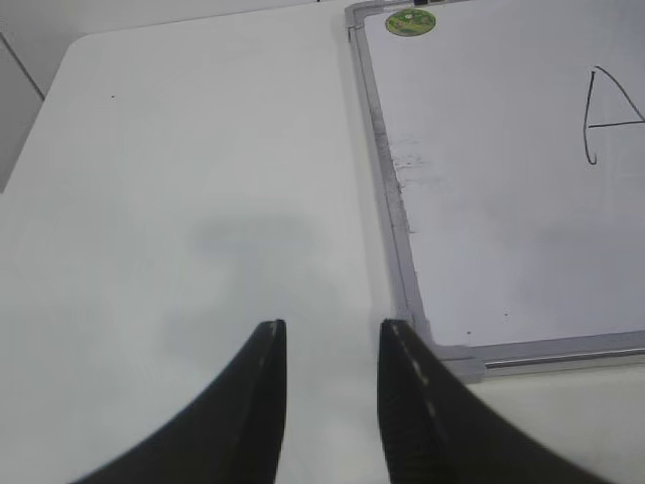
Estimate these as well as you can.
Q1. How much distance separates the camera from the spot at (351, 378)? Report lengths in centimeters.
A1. 31.7

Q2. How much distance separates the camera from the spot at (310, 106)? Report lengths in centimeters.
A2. 50.3

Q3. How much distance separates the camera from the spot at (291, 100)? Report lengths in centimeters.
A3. 51.2

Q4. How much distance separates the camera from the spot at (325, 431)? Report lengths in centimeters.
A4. 29.8

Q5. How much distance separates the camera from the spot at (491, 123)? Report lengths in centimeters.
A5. 44.6

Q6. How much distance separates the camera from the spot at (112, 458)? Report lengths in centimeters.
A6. 30.1

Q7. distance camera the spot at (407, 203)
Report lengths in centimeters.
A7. 40.0

